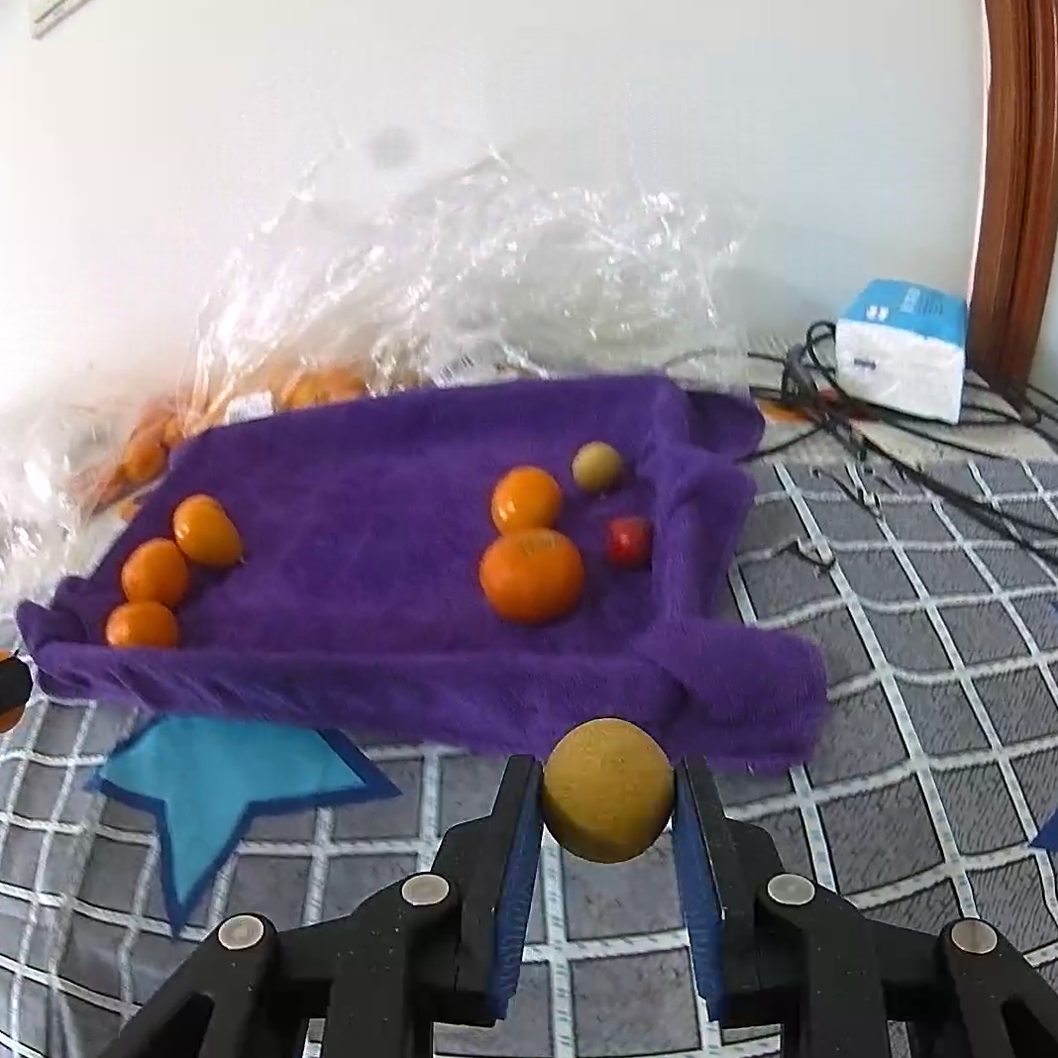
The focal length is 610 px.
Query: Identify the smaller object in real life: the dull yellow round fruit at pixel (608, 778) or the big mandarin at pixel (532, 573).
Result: dull yellow round fruit
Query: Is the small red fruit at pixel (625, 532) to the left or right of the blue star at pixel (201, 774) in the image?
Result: right
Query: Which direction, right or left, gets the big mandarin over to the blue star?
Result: left
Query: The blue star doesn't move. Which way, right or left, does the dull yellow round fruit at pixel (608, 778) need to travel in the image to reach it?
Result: left
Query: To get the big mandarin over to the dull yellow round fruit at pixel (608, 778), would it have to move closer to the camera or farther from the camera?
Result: closer
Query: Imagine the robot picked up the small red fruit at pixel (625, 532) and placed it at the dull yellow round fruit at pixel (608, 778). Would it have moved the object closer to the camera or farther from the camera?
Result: closer
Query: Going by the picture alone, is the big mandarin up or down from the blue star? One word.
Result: up
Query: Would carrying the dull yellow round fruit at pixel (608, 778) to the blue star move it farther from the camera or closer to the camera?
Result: farther
